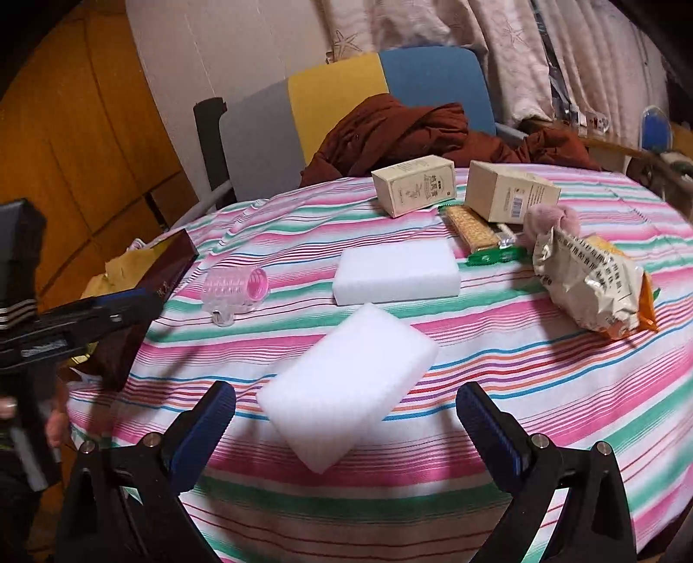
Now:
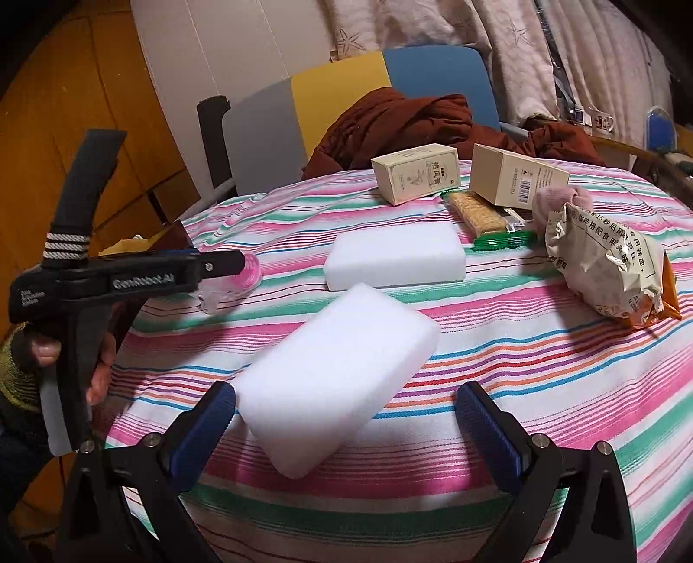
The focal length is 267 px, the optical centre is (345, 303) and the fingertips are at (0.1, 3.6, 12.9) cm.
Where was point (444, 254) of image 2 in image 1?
[440, 272]
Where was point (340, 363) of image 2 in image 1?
[352, 376]
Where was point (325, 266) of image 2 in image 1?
[332, 282]
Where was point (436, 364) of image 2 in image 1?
[434, 373]
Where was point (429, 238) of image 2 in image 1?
[427, 256]
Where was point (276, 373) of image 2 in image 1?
[296, 384]
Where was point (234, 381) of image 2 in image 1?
[258, 392]
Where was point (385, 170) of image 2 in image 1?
[385, 185]
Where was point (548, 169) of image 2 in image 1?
[540, 185]
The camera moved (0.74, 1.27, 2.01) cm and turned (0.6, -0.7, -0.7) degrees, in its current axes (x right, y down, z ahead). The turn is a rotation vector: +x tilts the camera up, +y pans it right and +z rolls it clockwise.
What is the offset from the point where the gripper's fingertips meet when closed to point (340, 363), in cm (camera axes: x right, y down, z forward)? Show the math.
In image 1: (352, 376)
Lens distortion: too large to triangulate
Estimated depth ≈ 11.6 cm
Right of the camera = (x − centre x) × depth ÷ focal length = (340 − 345) × 11.6 ÷ 267 = -0.2 cm
Down from the camera = (y − centre y) × depth ÷ focal length = (363 − 303) × 11.6 ÷ 267 = 2.6 cm
From the fingertips = (right, down, depth) − fingertips = (-0.2, 2.6, 11.6) − (0.1, 3.6, 12.9) = (-0.3, -1.0, -1.3) cm
Between the fingers? maybe
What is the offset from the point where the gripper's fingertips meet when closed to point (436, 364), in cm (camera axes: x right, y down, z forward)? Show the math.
In image 1: (434, 373)
Lens distortion: too large to triangulate
Estimated depth ≈ 12.7 cm
Right of the camera ≈ 4.6 cm
Down from the camera ≈ 3.1 cm
From the fingertips = (right, down, depth) − fingertips = (4.6, 3.1, 12.7) − (0.1, 3.6, 12.9) = (4.5, -0.5, -0.2) cm
Between the fingers? maybe
